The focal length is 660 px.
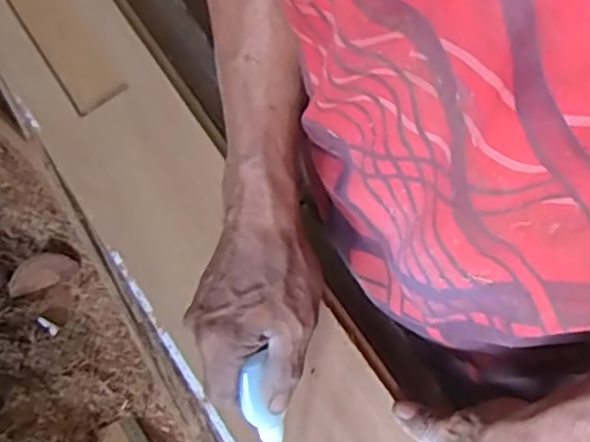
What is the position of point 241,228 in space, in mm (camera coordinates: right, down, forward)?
(-31, 5, 422)

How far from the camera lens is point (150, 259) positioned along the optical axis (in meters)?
0.592

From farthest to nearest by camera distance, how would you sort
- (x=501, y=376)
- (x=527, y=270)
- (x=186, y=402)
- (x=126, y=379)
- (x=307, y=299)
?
(x=126, y=379) > (x=186, y=402) > (x=501, y=376) > (x=307, y=299) > (x=527, y=270)

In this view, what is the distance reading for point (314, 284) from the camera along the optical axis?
1.392 ft

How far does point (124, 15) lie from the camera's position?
2.213 ft

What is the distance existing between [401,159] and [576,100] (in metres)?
0.153

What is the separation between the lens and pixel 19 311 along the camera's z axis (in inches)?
42.87

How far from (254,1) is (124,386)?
812mm

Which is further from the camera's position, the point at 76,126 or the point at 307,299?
the point at 76,126

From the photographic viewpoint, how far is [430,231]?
0.355m

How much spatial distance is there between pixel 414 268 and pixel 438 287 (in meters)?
0.020

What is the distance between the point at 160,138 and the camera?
62.0 cm

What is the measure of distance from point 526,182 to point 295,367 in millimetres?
217

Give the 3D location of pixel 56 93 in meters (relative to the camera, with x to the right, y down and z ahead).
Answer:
(-0.209, -0.114, 0.647)

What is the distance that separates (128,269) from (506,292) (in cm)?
33.6

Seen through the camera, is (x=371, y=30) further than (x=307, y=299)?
No

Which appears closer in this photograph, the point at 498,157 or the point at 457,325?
the point at 498,157

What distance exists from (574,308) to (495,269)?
0.175 feet

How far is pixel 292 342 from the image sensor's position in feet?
1.363

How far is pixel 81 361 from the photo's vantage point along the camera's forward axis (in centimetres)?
107.6

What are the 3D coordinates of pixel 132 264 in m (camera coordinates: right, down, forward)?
(-0.133, 0.037, 0.588)

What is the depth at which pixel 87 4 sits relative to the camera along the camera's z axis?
2.247 feet

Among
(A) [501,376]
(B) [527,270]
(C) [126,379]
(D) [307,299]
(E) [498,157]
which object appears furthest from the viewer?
(C) [126,379]
